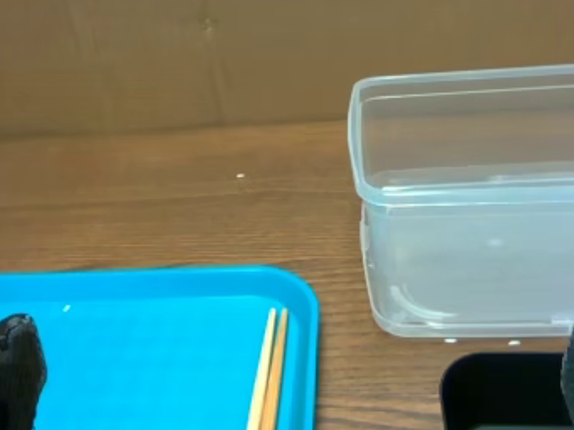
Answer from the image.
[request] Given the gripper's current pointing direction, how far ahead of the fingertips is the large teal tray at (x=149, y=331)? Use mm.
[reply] 203 millimetres
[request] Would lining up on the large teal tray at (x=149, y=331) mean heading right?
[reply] no
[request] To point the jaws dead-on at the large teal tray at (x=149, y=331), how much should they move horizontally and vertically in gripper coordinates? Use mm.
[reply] left: 101 millimetres, down: 190 millimetres
